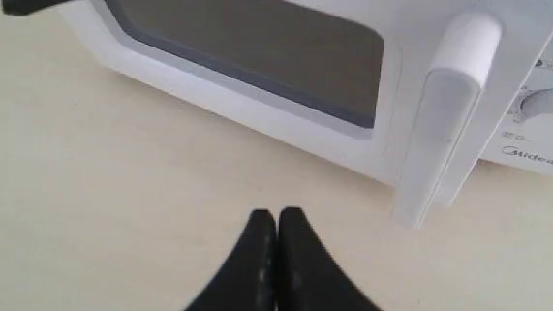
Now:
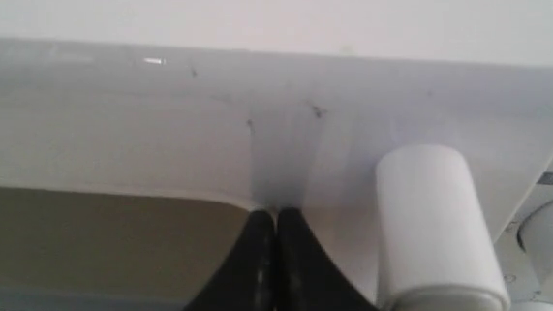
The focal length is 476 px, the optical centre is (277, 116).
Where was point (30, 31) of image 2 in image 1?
out of view
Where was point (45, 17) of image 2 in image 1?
out of view
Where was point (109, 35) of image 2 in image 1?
out of view
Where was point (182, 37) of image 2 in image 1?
out of view
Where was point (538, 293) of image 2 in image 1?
out of view
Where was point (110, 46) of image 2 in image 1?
out of view
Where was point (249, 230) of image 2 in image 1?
on the gripper
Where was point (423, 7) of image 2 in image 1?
out of view
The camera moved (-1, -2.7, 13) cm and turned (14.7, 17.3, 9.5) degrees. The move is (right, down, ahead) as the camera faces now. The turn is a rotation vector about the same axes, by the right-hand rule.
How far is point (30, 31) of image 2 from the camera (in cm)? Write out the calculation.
Match in image 1: out of view, so can't triangulate
Estimated depth ≈ 9.5 cm
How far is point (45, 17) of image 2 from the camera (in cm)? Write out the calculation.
Match in image 1: out of view, so can't triangulate
Estimated depth ≈ 9.8 cm
